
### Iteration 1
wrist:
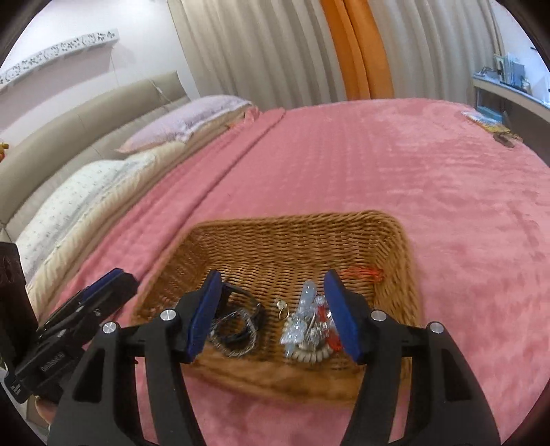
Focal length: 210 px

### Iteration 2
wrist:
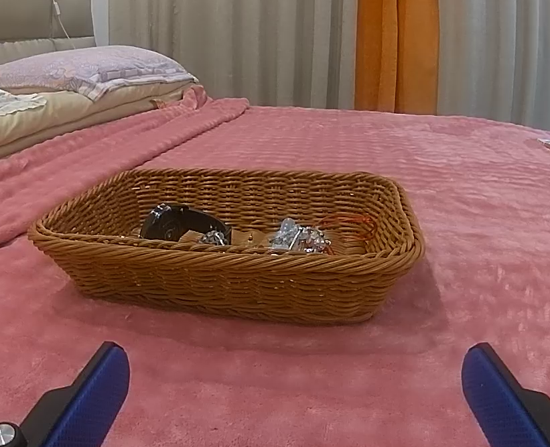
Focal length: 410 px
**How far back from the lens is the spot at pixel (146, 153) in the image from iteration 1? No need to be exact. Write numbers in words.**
sixty-three centimetres

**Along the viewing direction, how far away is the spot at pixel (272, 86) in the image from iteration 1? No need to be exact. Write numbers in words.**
one hundred sixty centimetres

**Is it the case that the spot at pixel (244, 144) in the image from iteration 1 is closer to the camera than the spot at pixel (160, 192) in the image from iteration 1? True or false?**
false

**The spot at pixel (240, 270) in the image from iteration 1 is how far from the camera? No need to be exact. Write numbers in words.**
twenty-eight centimetres

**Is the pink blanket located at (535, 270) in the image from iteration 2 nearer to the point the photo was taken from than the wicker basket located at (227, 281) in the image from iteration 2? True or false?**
false

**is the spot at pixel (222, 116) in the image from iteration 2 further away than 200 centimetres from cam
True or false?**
false

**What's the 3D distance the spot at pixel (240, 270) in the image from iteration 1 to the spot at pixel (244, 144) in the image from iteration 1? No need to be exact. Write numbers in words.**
fifty-nine centimetres

